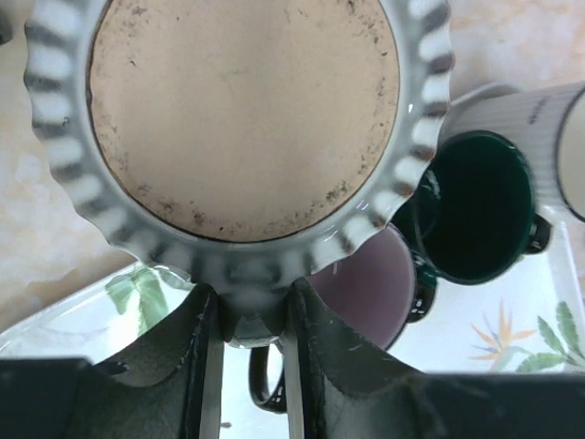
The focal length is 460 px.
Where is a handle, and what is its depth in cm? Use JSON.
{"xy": [541, 230], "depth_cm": 28.0}
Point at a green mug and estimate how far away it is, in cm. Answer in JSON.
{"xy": [468, 223], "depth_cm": 31.3}
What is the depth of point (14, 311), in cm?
27.7
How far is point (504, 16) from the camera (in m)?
0.360
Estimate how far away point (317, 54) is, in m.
0.099
